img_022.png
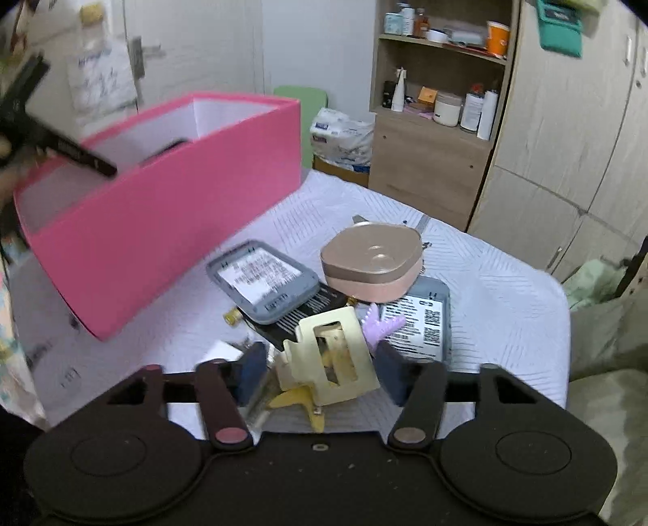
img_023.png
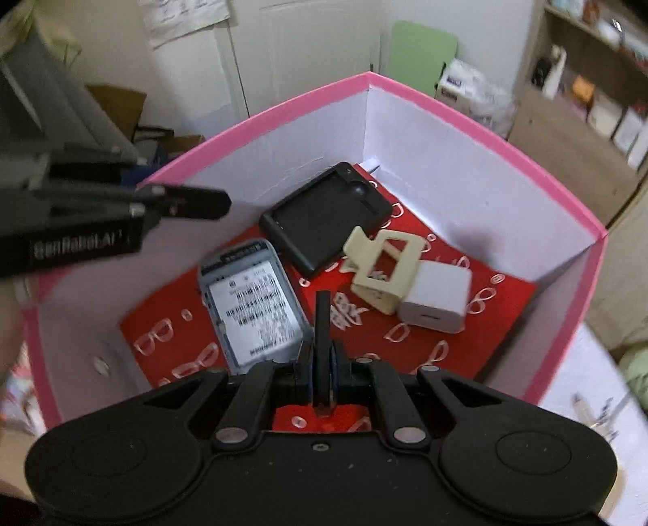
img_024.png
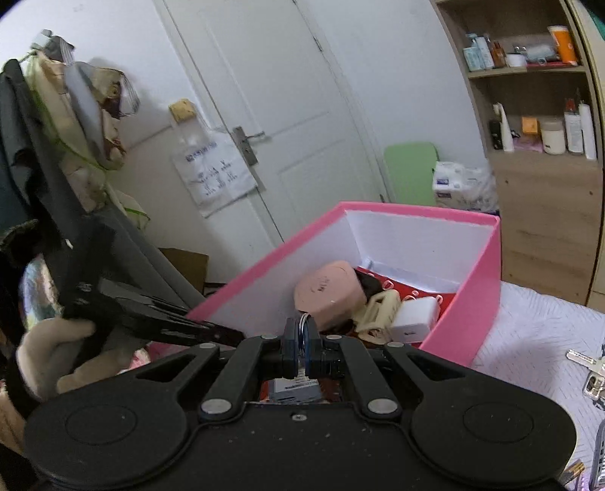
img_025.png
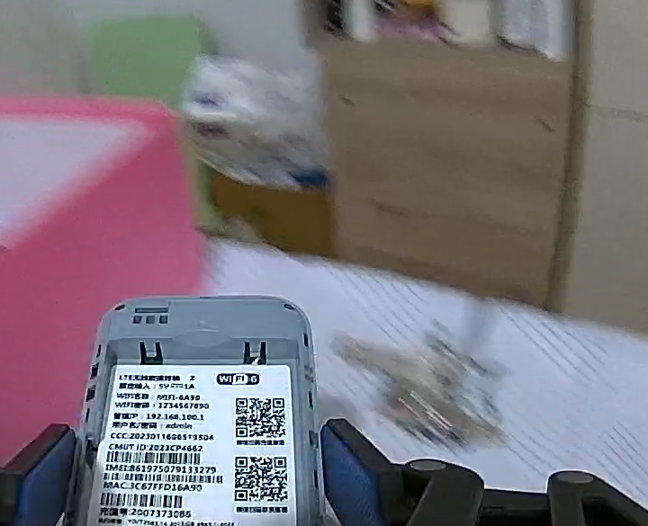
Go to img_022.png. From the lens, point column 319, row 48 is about 48.4 inches away.
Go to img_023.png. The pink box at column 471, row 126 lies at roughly 6.4 inches from the camera.
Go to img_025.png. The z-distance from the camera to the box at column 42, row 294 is 9.9 inches.
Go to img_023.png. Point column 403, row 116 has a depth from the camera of 7.8 inches.
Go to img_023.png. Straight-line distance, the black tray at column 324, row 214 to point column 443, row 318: 4.5 inches.
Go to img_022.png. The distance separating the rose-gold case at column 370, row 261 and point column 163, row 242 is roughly 6.3 inches.
